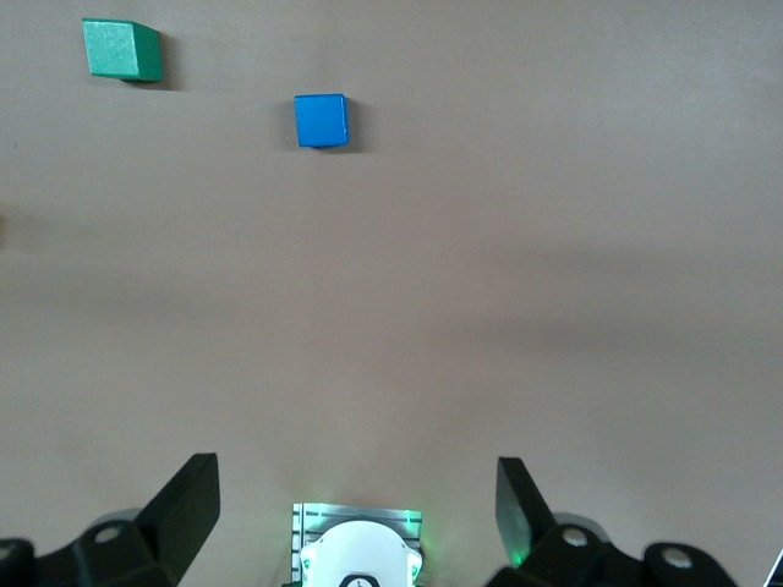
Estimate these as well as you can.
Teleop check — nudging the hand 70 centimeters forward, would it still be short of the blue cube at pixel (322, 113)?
No.
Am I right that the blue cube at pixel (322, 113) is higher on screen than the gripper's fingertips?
Yes.
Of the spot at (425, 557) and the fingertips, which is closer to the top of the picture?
The fingertips.
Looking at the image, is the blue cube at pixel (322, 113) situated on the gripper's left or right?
left
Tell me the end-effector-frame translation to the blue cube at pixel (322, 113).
Left by 5.9 centimeters, then up by 20.6 centimeters, then forward by 33.8 centimeters.
